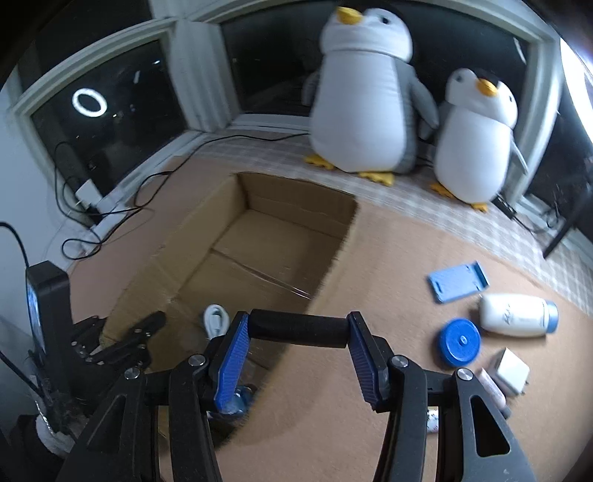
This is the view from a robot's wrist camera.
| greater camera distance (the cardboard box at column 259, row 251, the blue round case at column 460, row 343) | the cardboard box |
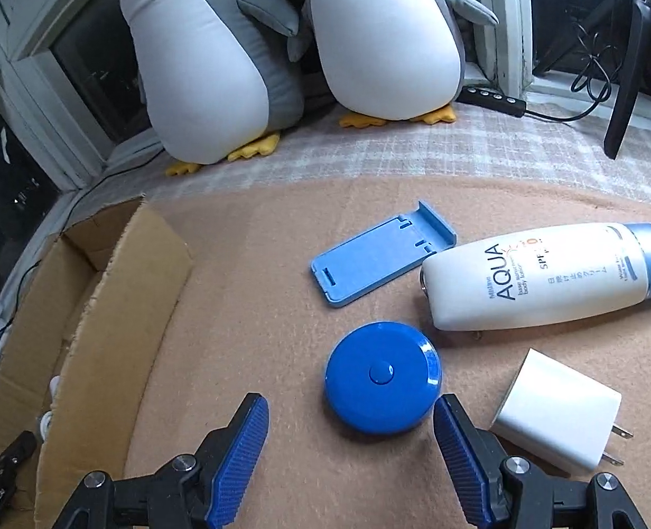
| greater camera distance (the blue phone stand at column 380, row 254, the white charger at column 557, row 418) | the blue phone stand |
